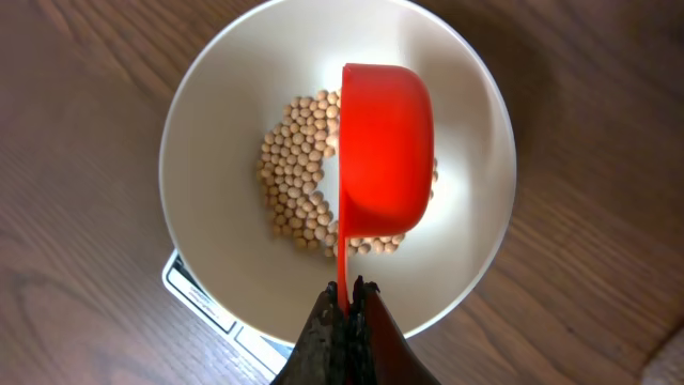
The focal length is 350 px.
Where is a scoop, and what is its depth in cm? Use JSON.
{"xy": [386, 113], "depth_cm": 9.1}
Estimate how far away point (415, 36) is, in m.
0.160
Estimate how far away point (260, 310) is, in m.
0.176
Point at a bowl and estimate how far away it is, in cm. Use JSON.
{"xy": [274, 58], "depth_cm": 19.1}
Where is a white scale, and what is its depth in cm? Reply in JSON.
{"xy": [264, 353], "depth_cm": 25.8}
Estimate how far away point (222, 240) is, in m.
0.193
